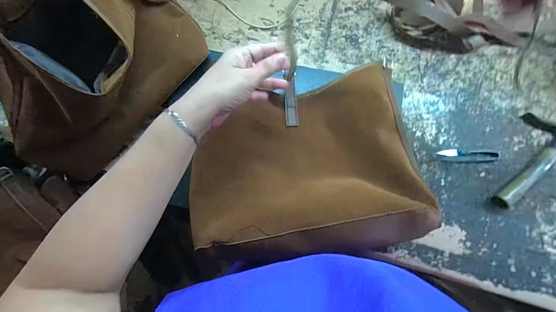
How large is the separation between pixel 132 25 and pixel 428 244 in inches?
22.78

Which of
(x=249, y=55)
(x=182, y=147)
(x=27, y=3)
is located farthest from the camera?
(x=27, y=3)

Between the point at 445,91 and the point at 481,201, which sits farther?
the point at 445,91

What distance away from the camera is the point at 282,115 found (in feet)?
1.362

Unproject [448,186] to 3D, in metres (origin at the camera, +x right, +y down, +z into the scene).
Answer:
(0.295, 0.052, 0.443)

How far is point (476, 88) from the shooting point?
1.617ft

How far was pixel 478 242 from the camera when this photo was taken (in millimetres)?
418

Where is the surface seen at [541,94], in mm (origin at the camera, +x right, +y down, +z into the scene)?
(503, -118, 490)

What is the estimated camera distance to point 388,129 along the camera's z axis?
0.401 metres

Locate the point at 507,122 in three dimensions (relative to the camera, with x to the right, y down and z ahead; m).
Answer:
(0.424, -0.061, 0.474)

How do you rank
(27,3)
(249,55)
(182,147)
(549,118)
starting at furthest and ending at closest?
1. (549,118)
2. (27,3)
3. (249,55)
4. (182,147)

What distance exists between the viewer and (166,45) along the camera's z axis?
428mm

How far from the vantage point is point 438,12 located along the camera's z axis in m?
0.481

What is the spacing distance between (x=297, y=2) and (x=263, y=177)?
1.367 ft

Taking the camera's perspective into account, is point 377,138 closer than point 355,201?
No

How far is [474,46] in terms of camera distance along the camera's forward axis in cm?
50.4

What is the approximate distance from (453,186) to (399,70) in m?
0.239

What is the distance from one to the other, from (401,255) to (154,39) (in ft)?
1.748

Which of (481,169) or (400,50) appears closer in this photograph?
(481,169)

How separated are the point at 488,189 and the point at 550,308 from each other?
0.630ft

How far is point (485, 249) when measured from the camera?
0.415m

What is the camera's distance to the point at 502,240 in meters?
0.417

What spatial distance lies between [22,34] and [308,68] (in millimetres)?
453
